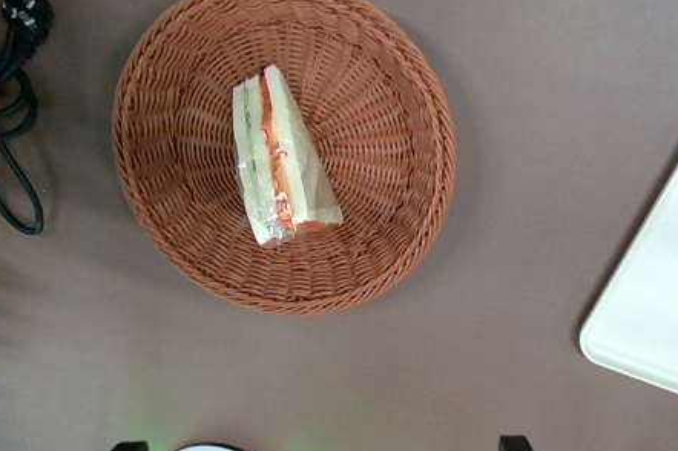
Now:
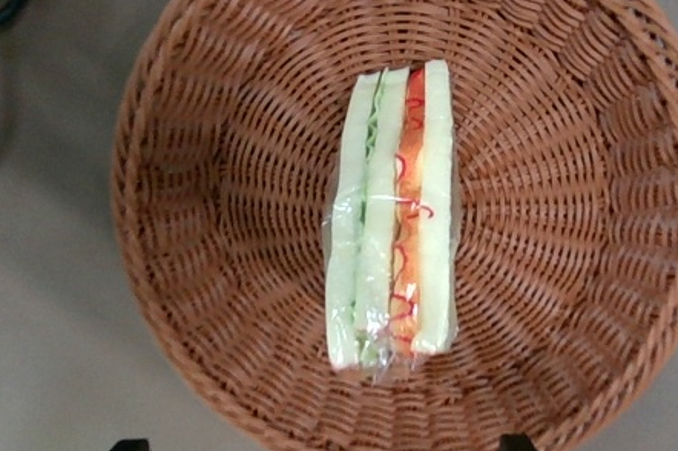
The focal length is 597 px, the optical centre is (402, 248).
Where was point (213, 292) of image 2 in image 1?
[204, 236]
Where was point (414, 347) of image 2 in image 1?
[293, 222]
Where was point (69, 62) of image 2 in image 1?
[74, 133]
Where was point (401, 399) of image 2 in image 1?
[333, 262]
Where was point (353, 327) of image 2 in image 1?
[263, 222]
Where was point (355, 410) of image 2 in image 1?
[309, 276]
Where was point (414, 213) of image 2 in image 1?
[277, 156]
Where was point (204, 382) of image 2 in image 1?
[216, 286]
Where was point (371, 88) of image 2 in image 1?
[242, 93]
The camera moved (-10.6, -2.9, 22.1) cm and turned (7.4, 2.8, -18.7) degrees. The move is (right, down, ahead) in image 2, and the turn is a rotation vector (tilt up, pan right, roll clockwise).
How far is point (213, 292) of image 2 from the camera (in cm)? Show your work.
Same point in image 1: (204, 236)
Lens distortion: small
With the camera's turn undone = (204, 236) rotated by (-7.4, -2.8, 18.7) degrees = (174, 244)
Parallax in y = 244 − 292 = -48 px
Pixels from centre = 244 − 248 = -4 px
Depth = (focal length × move down − pixels from centre × move ahead) / parallax = (597 × (-2.9) − (-4) × 22.1) / (-48) = (-1731.3 − (-88.4)) / (-48) = -1642.9 / (-48) = 34.2 cm
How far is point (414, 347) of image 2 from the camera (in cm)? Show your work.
Same point in image 1: (293, 222)
Lens distortion: small
With the camera's turn undone = (293, 222) rotated by (-7.4, -2.8, 18.7) degrees = (265, 259)
Parallax in x = 265 − 414 = -149 px
Pixels from centre = 265 − 402 = -137 px
Depth = (focal length × move right − pixels from centre × move ahead) / parallax = (597 × (-10.6) − (-137) × 22.1) / (-149) = (-6328.2 − (-3027.7)) / (-149) = -3300.5 / (-149) = 22.2 cm
